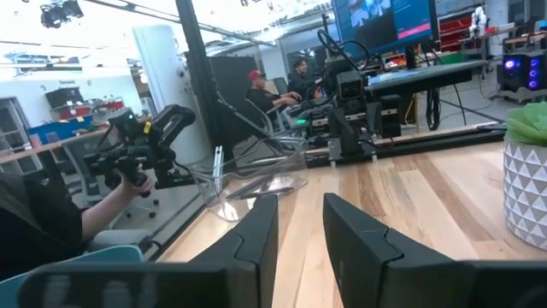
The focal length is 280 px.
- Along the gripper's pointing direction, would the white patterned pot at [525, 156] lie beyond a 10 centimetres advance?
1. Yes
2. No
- 1.
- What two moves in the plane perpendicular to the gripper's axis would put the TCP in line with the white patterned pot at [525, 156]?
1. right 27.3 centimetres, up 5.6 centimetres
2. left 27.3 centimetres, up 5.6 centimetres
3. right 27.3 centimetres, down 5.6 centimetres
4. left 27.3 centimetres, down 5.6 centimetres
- 3.
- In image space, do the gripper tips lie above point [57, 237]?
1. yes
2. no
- 1.
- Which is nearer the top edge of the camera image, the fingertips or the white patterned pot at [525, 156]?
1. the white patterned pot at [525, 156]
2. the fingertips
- 1.
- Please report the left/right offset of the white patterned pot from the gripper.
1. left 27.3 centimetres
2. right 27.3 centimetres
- 2.
